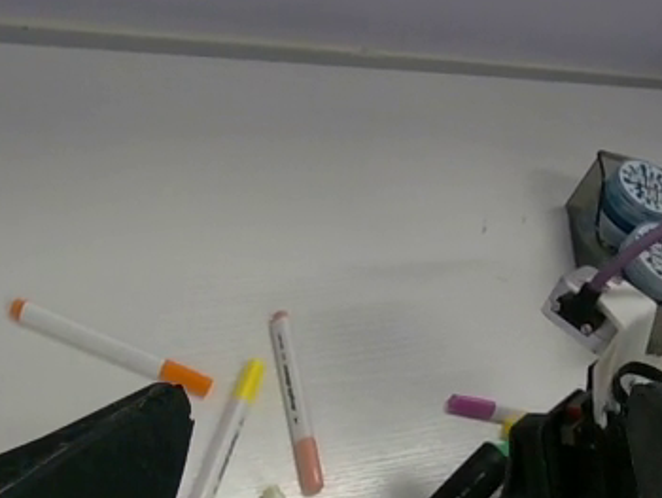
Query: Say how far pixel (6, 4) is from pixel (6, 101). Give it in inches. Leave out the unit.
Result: 4.6
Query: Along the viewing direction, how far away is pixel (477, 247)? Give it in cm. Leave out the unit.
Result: 59.3
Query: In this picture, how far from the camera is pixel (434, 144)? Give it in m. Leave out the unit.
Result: 0.660
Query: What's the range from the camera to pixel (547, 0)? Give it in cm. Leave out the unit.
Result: 75.3
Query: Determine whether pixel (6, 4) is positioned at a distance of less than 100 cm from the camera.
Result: yes
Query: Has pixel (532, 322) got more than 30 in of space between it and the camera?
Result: no
